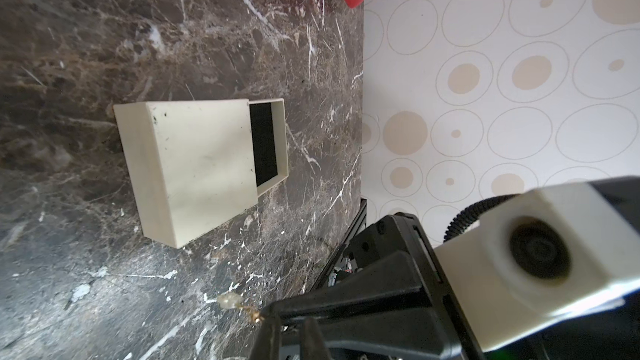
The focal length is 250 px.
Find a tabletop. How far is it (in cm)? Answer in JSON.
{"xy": [49, 313], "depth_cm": 12.8}
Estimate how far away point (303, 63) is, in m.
0.337
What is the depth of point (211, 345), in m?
0.233
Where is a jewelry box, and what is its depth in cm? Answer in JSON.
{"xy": [196, 166], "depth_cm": 15.3}
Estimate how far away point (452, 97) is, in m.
0.576
